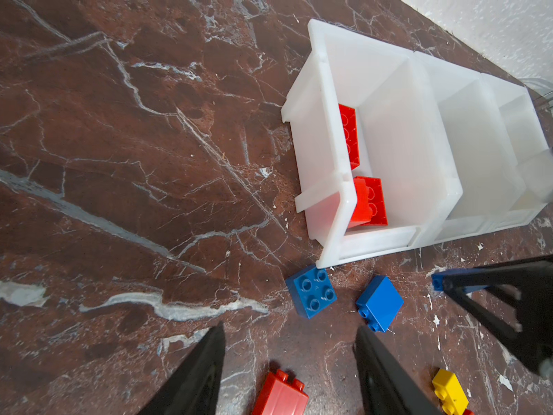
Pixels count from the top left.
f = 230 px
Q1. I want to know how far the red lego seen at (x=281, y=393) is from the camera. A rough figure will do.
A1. The red lego seen at (x=281, y=393) sits about 0.17 m away.

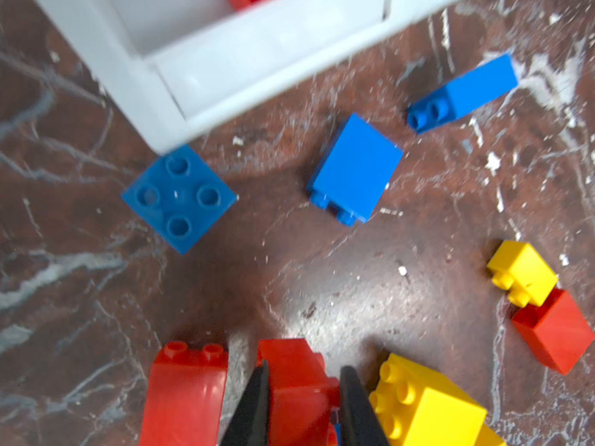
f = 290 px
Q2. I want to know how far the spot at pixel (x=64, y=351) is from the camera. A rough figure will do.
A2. The spot at pixel (x=64, y=351) sits about 0.13 m away.

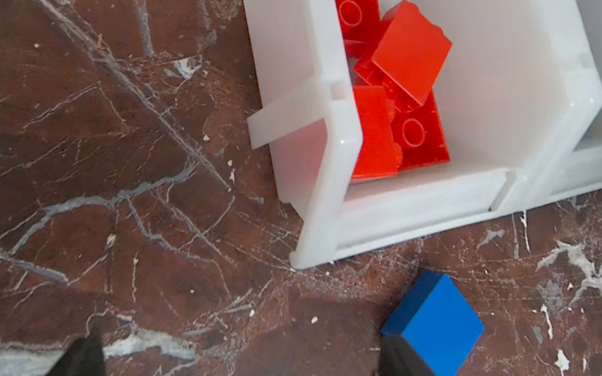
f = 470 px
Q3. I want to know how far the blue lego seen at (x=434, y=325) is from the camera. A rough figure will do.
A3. The blue lego seen at (x=434, y=325) sits about 0.24 m away.

